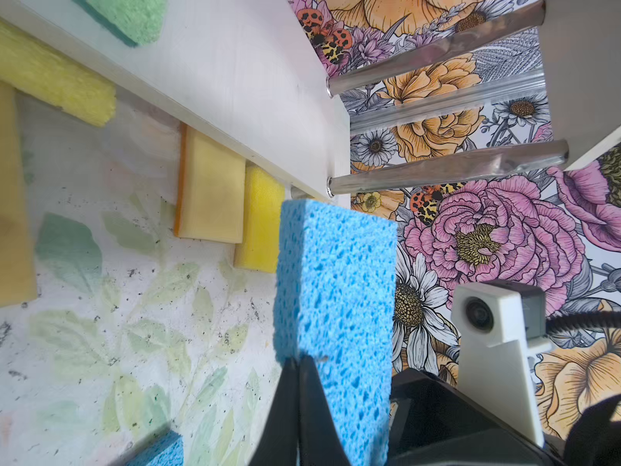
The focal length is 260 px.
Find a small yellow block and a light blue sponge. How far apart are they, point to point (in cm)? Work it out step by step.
Small yellow block: pixel (212, 167), depth ≈ 25.1 cm
Light blue sponge: pixel (168, 445), depth ≈ 20.3 cm
Difference across the image ≈ 21.2 cm
Depth difference = 25.1 - 20.3 = 4.8 cm
Distance = √(difference across the image² + depth difference²) = √(21.2² + 4.8²) = 21.7 cm
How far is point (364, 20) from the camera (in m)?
0.529
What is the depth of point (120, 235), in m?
0.194
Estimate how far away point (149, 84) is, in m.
0.153
